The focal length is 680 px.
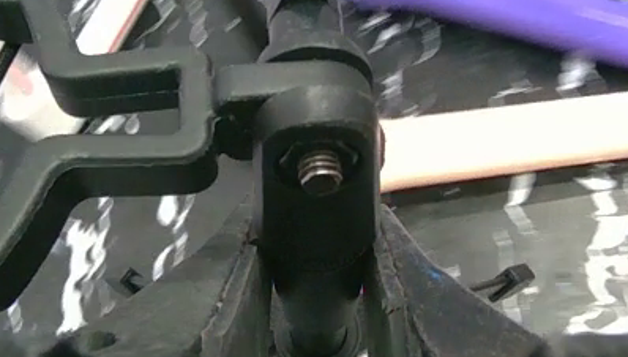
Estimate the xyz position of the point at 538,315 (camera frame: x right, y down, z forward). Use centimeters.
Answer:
(10.4, 6.3, 31.8)

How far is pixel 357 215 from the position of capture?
112 millimetres

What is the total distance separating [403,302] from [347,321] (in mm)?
46

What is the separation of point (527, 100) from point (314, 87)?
291 mm

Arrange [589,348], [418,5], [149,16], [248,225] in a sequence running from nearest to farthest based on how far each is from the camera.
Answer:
1. [589,348]
2. [248,225]
3. [418,5]
4. [149,16]

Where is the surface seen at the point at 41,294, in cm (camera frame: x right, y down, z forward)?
(-15.7, 6.6, 40.1)

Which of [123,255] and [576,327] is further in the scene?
[123,255]

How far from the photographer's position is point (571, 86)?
0.361 meters

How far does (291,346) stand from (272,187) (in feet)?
0.168

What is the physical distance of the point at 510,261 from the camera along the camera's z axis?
332 millimetres

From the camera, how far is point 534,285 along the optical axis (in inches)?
12.78

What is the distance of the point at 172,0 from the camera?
47.3 centimetres

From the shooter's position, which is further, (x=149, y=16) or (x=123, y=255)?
(x=149, y=16)

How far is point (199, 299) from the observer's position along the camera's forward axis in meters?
0.093

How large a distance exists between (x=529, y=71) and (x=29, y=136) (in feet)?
1.056

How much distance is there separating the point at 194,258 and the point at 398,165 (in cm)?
22.7

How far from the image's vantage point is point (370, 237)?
11.6 cm

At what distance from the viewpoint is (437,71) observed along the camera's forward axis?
0.389 m

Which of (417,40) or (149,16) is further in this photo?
(149,16)

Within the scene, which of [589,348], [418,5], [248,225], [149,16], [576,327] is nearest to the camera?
[589,348]

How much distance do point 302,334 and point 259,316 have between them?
0.021 meters

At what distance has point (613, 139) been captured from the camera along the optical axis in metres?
0.312

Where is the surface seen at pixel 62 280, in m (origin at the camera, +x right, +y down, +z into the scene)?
(-0.145, 0.058, 0.400)
